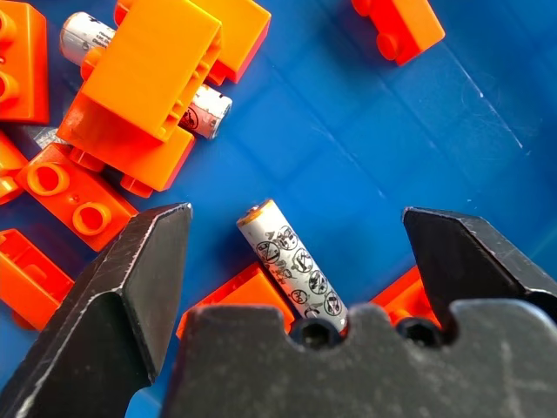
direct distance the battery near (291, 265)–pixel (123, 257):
5.7 centimeters.
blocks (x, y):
(149, 79)
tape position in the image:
Tape not found.
